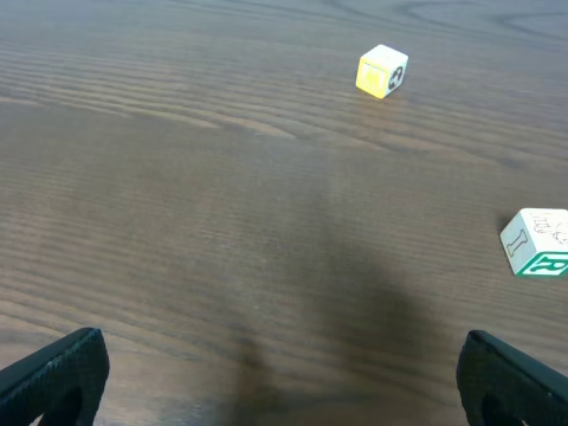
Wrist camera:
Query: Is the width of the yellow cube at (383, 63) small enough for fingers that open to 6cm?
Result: yes
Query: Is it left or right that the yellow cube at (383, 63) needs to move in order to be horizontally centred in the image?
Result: left
